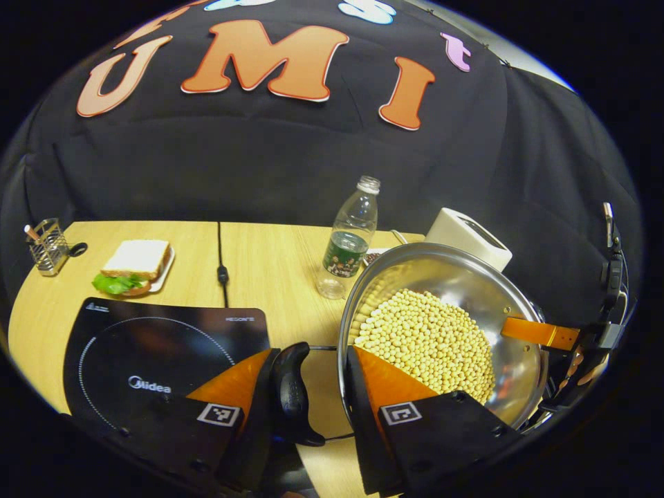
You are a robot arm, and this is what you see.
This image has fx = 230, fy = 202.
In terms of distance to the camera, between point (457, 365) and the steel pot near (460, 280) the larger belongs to the steel pot near (460, 280).
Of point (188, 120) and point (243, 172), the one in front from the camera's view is point (188, 120).
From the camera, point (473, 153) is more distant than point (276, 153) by 12.6 cm.
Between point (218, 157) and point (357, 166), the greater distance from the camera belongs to point (357, 166).
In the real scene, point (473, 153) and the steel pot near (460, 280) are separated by 58.2 cm, point to point.
